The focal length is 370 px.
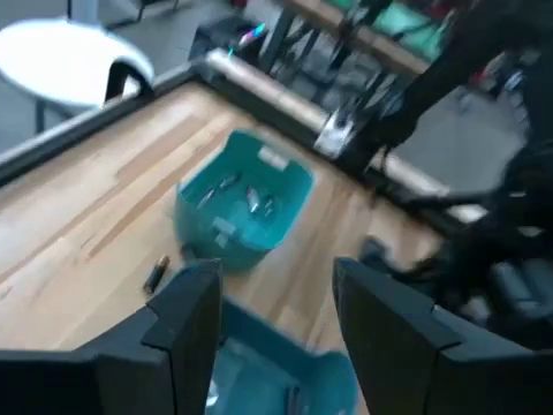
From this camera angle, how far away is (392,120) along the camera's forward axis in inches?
25.56

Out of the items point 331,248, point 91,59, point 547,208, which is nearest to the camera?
point 547,208

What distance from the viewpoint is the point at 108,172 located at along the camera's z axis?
0.51 meters

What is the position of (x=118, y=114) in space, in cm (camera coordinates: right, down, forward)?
(-25.5, -14.9, 58.3)

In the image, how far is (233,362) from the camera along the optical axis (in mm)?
404

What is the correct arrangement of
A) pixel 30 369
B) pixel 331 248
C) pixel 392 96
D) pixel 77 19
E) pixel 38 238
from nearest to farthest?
pixel 30 369 < pixel 38 238 < pixel 331 248 < pixel 392 96 < pixel 77 19

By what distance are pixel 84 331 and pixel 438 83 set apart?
571 mm

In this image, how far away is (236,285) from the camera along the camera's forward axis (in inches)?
18.78

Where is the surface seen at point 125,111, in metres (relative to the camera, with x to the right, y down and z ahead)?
(-0.250, -0.159, 0.598)

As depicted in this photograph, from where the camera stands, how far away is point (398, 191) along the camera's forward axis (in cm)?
76.6

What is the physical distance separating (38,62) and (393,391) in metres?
1.12

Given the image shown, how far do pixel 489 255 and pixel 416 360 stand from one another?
365 mm

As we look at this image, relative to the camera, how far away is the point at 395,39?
5.639 feet

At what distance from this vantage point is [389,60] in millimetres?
1622

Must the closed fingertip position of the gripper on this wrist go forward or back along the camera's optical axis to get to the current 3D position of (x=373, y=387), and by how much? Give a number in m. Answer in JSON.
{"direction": "back", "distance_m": 0.026}

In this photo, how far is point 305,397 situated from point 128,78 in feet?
1.90

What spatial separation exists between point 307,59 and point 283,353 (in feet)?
9.44

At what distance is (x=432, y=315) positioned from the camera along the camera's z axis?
0.07 meters

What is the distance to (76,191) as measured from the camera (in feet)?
1.53

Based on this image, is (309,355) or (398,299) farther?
(309,355)

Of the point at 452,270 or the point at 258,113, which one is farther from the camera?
the point at 258,113

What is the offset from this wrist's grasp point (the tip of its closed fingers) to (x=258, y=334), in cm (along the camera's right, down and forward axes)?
(-2.2, 12.0, 29.9)

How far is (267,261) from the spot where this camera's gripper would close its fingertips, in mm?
421

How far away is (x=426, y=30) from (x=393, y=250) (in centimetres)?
146.8

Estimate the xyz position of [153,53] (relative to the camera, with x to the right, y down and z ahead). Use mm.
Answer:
(-865, -1083, 2568)

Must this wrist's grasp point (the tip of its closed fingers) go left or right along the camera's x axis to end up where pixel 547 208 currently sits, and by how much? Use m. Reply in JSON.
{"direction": "right", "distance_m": 0.242}

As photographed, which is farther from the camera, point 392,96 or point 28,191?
point 392,96
